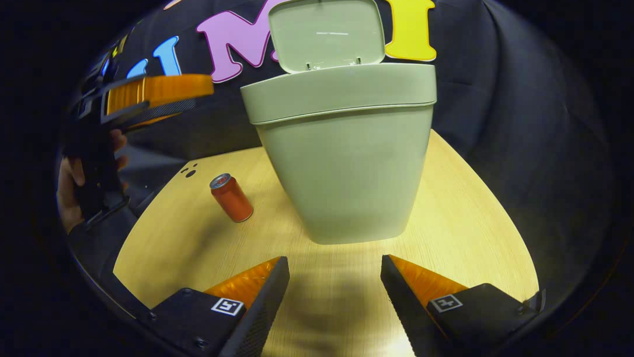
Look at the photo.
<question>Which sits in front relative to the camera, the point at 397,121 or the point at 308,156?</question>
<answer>point at 397,121</answer>
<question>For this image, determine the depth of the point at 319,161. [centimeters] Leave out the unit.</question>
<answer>19.6</answer>
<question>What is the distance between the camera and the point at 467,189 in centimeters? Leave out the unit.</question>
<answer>32.4</answer>
